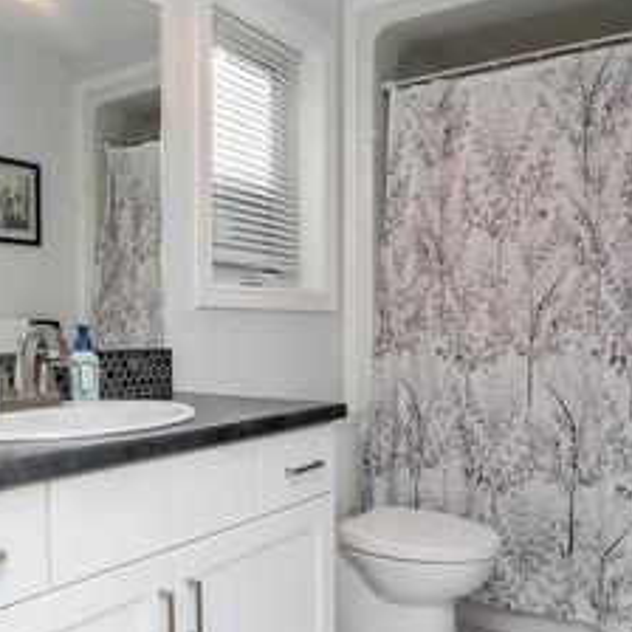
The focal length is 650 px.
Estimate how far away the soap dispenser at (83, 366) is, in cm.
143.5
